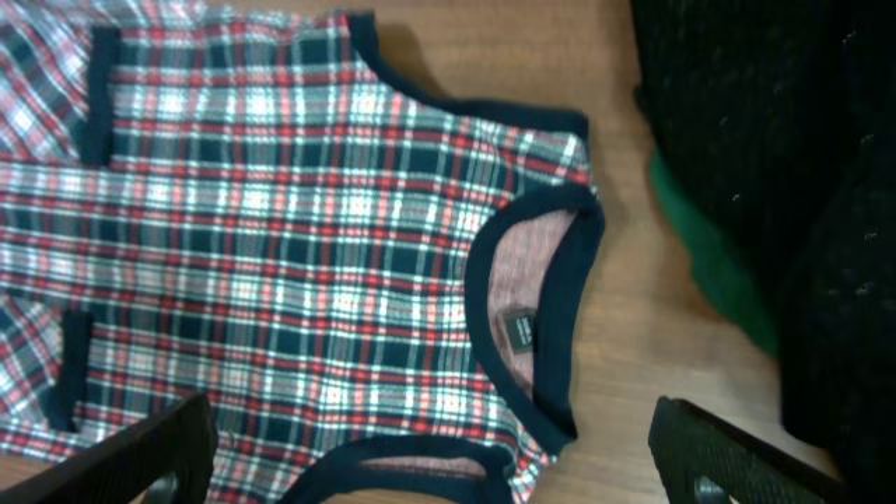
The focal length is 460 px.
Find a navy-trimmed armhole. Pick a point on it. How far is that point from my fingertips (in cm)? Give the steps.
Where the fingertips would meet: at (442, 417), depth: about 9.5 cm
Navy-trimmed armhole: at (94, 147), depth: about 37.5 cm
Ahead = object depth - fingertip depth = 37.5 - 9.5 = 28.0 cm
Right of the fingertips: about -29.2 cm
Down from the fingertips: about -12.1 cm
Straight-line distance = sqrt(ahead^2 + right^2 + down^2) = sqrt(28.0^2 + (-29.2)^2 + (-12.1)^2) = 42.2 cm
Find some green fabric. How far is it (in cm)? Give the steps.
Location: (720, 272)
Edges: (653, 156), (765, 351)
Size in pixels = sqrt((765 - 653)^2 + (351 - 156)^2) = 225 px
Actual size: about 14.7 cm
Distance from the camera = focal length * actual size / size in pixels = 460 * 14.7 / 225 = 30.1 cm
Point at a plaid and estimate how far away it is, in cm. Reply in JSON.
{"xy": [256, 249], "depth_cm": 35.9}
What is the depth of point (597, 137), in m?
0.32
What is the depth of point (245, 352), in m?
0.37
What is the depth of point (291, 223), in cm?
35.2
